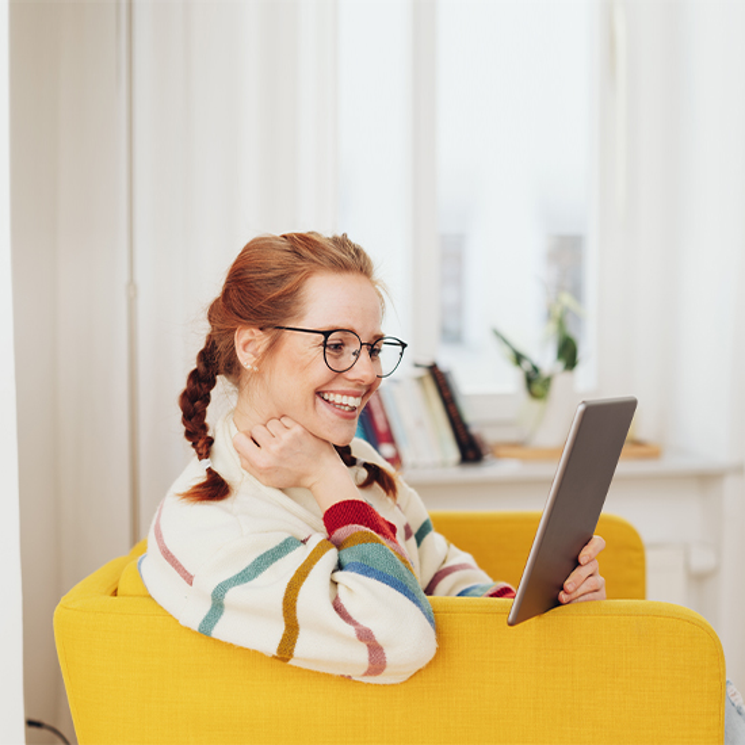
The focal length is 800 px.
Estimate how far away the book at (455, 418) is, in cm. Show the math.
Endpoints: (429, 365), (474, 462)
True size ≈ 27.8 cm
Size in pixels = sqrt((474 - 429)^2 + (462 - 365)^2) = 107 px
Depth = focal length * true size / size in pixels = 800 * 27.8 / 107 = 207.9 cm
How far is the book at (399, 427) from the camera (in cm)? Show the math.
Endpoints: (385, 381), (409, 466)
True size ≈ 22.5 cm
Size in pixels = sqrt((409 - 385)^2 + (466 - 381)^2) = 88 px
Depth = focal length * true size / size in pixels = 800 * 22.5 / 88 = 204.5 cm
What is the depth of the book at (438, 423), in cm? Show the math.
Endpoints: (425, 369), (453, 465)
True size ≈ 26.0 cm
Size in pixels = sqrt((453 - 425)^2 + (465 - 369)^2) = 100 px
Depth = focal length * true size / size in pixels = 800 * 26.0 / 100 = 208.0 cm
